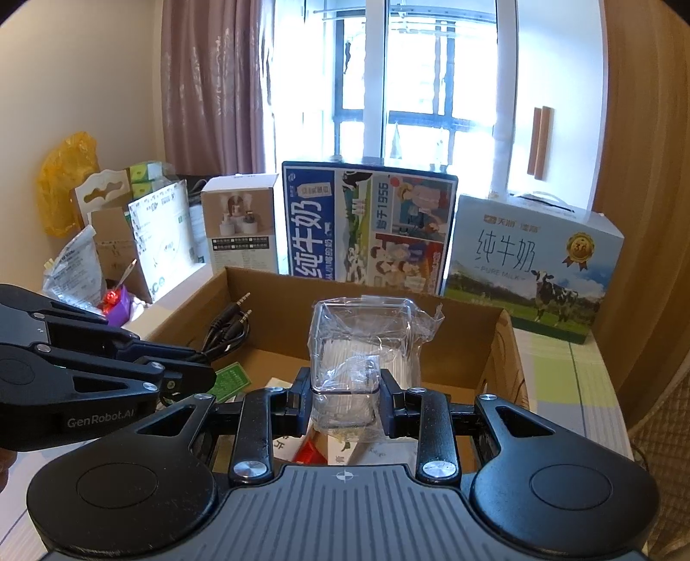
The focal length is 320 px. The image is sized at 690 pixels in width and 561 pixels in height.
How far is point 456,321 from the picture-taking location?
1.099 ft

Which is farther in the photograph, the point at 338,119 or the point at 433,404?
the point at 338,119

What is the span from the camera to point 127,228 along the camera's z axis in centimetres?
95.0

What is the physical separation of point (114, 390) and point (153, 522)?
0.082 m

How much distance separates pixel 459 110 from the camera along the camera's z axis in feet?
8.100

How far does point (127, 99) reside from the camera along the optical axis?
1.327 m

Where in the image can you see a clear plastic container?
(360, 345)

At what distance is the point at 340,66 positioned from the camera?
2352mm

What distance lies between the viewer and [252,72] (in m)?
1.206

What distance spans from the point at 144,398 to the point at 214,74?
67.75 inches

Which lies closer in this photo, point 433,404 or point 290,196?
point 433,404

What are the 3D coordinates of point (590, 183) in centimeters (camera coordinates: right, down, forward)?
(46.8, -21.9, 45.3)

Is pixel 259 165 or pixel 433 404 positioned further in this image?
pixel 259 165

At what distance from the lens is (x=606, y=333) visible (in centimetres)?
55.9

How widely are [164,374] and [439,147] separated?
3.091 m

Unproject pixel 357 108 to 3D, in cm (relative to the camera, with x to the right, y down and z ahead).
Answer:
(12.4, -178.4, 267.2)

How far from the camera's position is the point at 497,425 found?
71mm

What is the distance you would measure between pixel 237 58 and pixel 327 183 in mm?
1269
